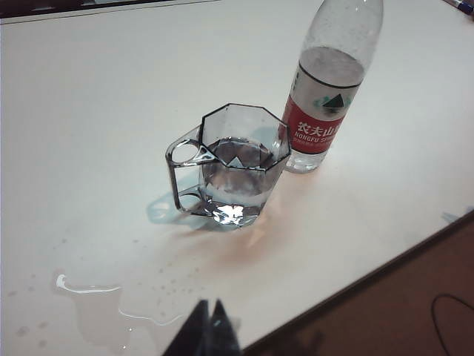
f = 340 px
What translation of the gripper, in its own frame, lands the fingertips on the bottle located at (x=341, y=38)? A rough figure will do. 3 in to the right, 2 in up and 9 in forward from the fingertips.
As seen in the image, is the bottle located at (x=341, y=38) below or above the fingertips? In the image, the bottle located at (x=341, y=38) is above the fingertips.
